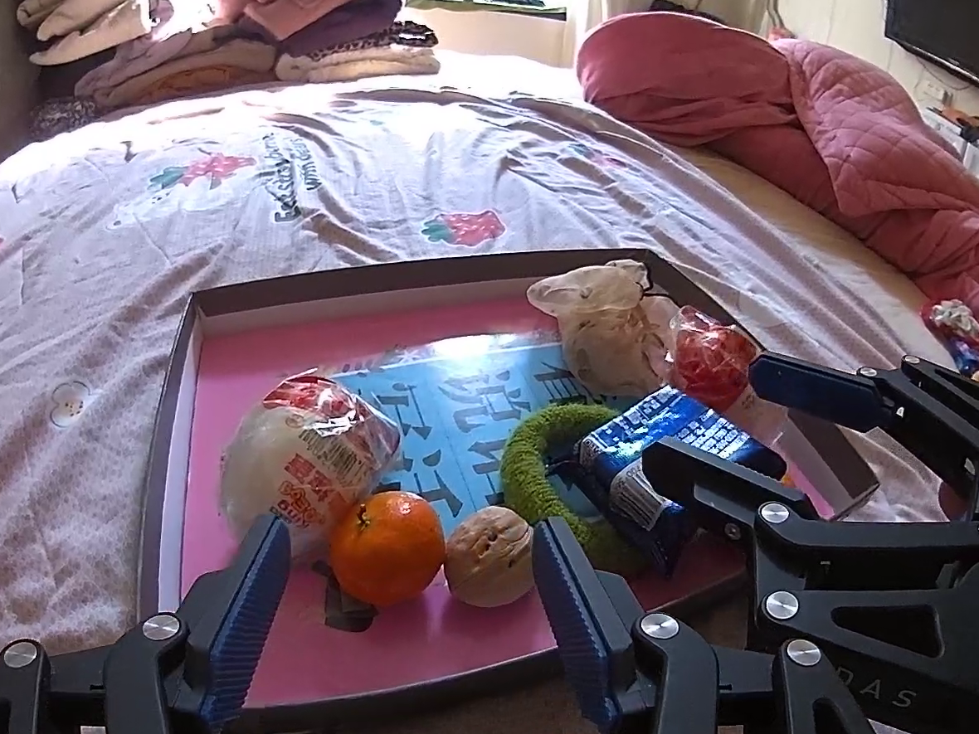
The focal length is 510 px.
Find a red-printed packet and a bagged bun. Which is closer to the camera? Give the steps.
Red-printed packet: pixel (711, 356), depth ≈ 19.1 cm
Bagged bun: pixel (309, 455), depth ≈ 15.9 cm
Compare the depths: 15.9 < 19.1
Closer to the camera: bagged bun
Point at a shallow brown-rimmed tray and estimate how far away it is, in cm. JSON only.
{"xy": [168, 447], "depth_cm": 19.3}
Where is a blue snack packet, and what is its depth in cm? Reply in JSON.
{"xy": [627, 450], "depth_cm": 16.7}
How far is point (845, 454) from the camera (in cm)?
18.2
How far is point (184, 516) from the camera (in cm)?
18.9
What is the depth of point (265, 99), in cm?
68.5
